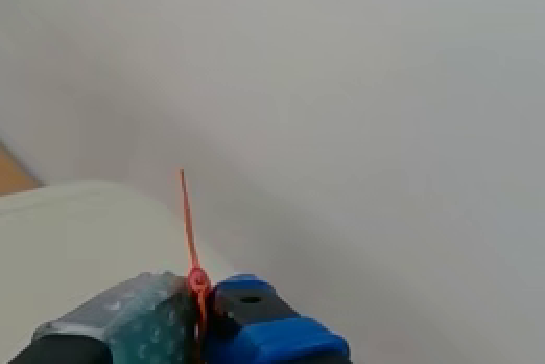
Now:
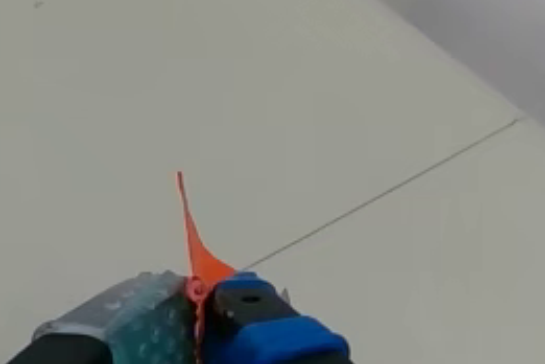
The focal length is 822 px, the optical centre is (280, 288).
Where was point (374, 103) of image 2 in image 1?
out of view
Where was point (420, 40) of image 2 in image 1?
hidden
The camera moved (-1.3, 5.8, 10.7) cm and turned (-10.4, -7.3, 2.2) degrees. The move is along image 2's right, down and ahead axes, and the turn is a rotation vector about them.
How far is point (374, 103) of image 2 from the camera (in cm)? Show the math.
Same point in image 1: out of view, so can't triangulate
Depth ≈ 46.3 cm
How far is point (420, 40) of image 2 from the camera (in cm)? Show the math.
Same point in image 1: hidden, so can't triangulate
Depth ≈ 51.6 cm
